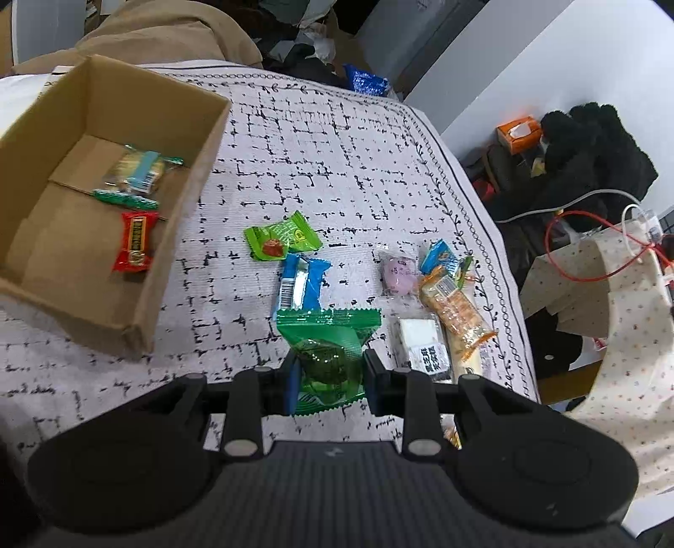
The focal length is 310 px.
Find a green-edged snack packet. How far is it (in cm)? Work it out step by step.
Pixel: (270, 242)
Opposite edges: (251, 249), (311, 228)
Apparent span = √((311 - 251)² + (249 - 228)²) = 64 px
True span ≈ 5.8 cm
Depth = focal length · true span / apparent span = 310 · 5.8 / 64 = 28.1 cm
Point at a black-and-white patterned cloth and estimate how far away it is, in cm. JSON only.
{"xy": [366, 168], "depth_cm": 39.3}
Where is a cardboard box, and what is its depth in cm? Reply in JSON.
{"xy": [158, 109], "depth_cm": 20.5}
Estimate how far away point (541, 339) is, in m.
0.867
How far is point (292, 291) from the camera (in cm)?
26.4
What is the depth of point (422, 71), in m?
1.105
